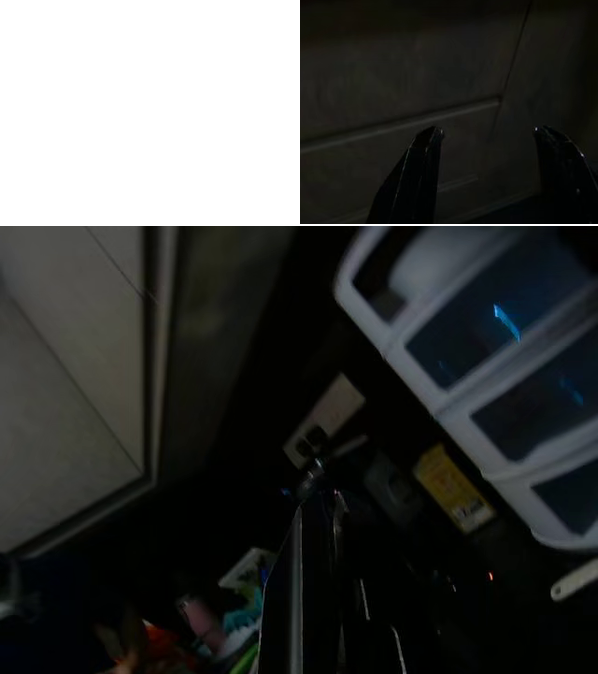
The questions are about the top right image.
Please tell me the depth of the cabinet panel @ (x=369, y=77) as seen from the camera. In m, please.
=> around 0.26 m
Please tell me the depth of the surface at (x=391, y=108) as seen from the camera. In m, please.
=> around 0.30 m
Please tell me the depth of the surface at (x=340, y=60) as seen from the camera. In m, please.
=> around 0.24 m
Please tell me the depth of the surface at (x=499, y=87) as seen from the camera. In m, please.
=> around 0.33 m
